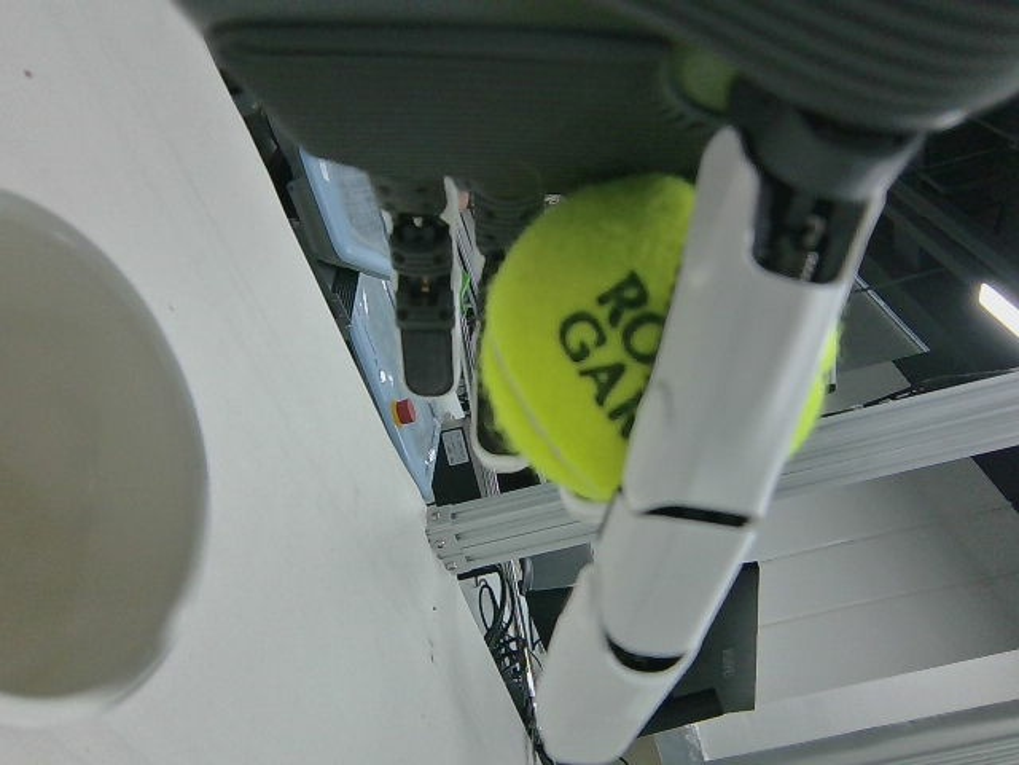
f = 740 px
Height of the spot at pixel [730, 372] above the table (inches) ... 7.9
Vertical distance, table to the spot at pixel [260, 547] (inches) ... 0.0
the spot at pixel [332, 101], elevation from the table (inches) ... 6.5
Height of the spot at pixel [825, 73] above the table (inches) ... 8.2
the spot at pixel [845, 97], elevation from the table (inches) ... 8.3
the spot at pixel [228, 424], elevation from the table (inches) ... 0.0
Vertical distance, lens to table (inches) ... 7.3
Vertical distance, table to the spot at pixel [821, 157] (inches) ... 8.3
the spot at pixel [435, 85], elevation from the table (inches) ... 7.0
